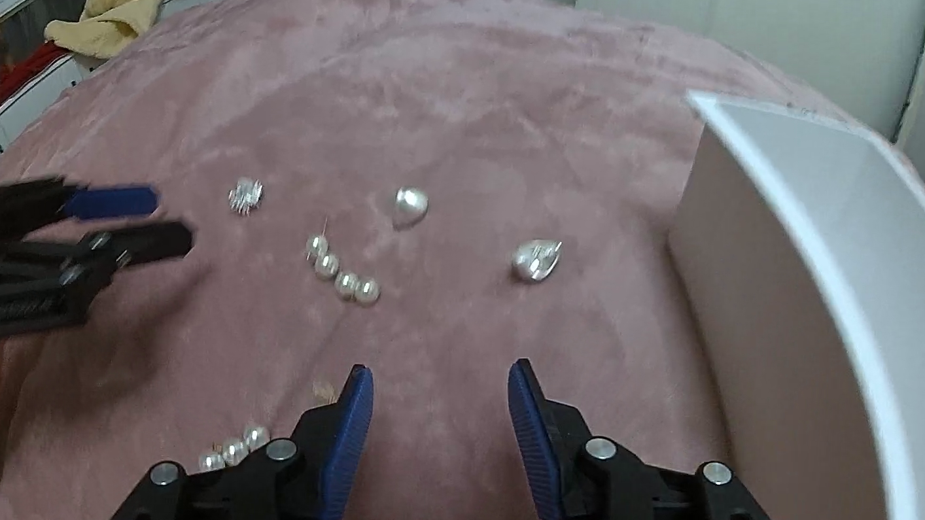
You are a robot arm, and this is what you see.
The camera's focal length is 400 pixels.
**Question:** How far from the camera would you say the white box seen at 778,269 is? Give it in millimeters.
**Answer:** 106mm from the camera.

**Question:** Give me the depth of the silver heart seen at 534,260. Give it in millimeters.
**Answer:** The camera is 191mm from the silver heart seen at 534,260.

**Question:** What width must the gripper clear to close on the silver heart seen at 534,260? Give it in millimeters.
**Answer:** 23mm

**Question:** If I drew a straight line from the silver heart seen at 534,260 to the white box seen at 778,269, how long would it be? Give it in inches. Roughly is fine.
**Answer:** Looks like 4in.

